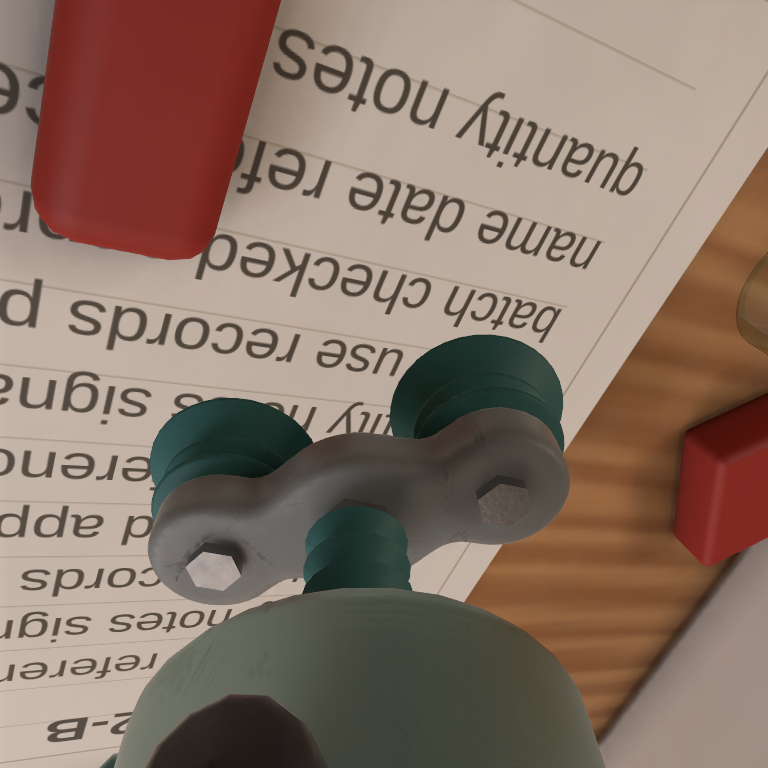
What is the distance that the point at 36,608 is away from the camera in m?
0.363

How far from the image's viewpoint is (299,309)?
306 millimetres

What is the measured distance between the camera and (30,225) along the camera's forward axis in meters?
0.246

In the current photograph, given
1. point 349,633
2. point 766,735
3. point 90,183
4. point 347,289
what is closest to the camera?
point 349,633

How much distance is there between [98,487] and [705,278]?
1.257 feet

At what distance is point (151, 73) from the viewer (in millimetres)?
198

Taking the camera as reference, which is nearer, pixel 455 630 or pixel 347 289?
pixel 455 630

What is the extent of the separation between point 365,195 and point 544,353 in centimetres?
14.7

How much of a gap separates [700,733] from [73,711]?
58.1 cm

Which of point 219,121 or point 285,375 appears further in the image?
point 285,375

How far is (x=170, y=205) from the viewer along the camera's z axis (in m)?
0.222

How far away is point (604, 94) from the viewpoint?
293 millimetres

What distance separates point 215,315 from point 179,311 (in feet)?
0.049

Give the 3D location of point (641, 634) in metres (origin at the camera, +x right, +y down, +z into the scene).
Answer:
(0.258, 0.251, 0.692)

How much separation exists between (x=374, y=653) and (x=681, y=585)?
27.29 inches

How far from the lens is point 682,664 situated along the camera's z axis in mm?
705

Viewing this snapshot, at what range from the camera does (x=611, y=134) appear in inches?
12.04

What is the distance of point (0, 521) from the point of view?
321 millimetres

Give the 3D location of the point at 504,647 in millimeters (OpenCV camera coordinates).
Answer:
(11, 25, 65)

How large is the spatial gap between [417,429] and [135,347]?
201mm

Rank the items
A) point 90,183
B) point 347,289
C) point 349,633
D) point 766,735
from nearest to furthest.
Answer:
point 349,633
point 90,183
point 347,289
point 766,735

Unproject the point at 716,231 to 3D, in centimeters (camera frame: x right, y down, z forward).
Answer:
(20.7, -9.5, 42.9)
